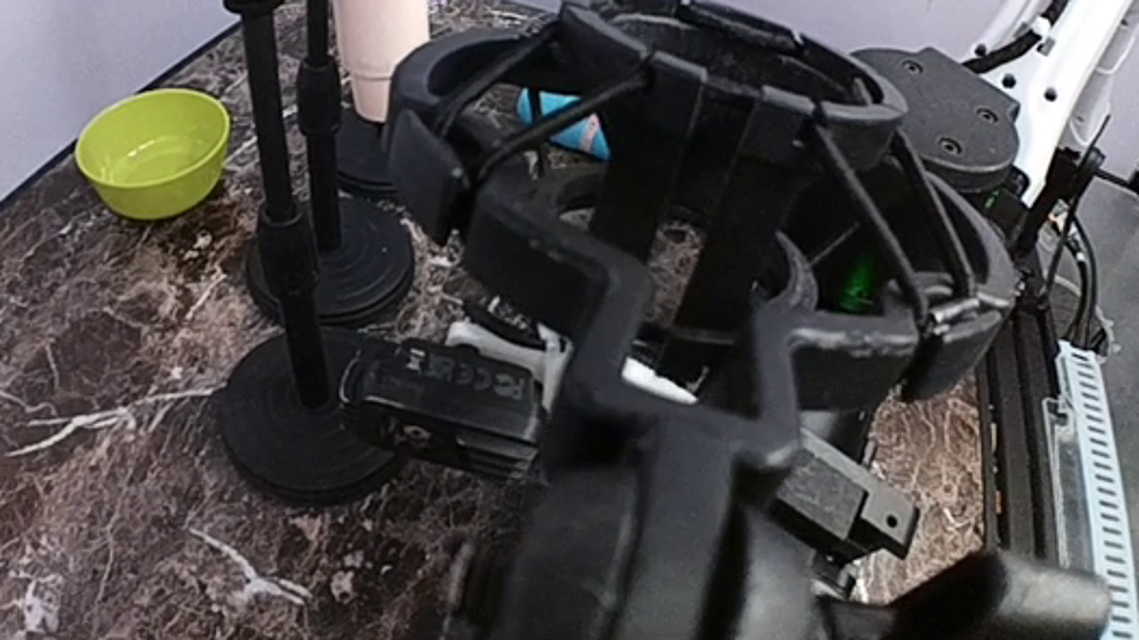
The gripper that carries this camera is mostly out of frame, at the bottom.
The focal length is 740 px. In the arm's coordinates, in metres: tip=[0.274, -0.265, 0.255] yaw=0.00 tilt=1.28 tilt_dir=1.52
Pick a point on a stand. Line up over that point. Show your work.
Stand: at (362, 238)
Going straight down, the gripper lands: below the image
Gap right in the image ≈ -0.106 m
Gap up in the image ≈ 0.306 m
Image right, in the arm's axes = (cos(yaw), sin(yaw)) = (cos(0.00), sin(0.00)) = (1.000, 0.000)
Image up, in the arm's axes = (-sin(yaw), cos(yaw)) = (0.000, 1.000)
Move = gap right × image right + gap up × image up = -0.106 × (1.000, 0.000) + 0.306 × (0.000, 1.000) = (-0.106, 0.306) m
New position = tip + move = (0.274, -0.265) + (-0.106, 0.306) = (0.168, 0.041) m
Length of the move = √((-0.106)² + 0.306²) = 0.324 m
Already lined up (within 0.02 m)? 0.324 ≥ 0.02, so no
